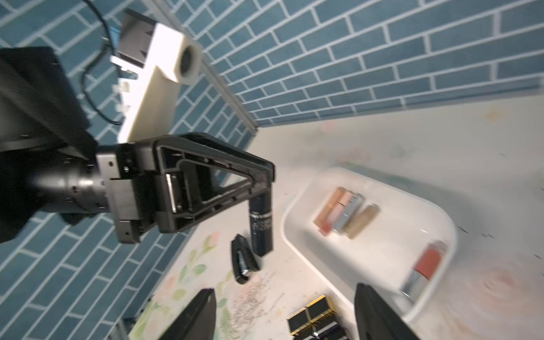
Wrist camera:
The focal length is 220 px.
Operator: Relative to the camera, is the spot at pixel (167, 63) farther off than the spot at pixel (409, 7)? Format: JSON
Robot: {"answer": false}
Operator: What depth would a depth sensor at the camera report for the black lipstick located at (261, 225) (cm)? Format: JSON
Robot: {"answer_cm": 19.0}
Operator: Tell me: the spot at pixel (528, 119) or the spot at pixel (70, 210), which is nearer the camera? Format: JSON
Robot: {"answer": "spot at pixel (70, 210)"}
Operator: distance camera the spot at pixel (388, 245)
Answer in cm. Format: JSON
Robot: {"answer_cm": 34.4}
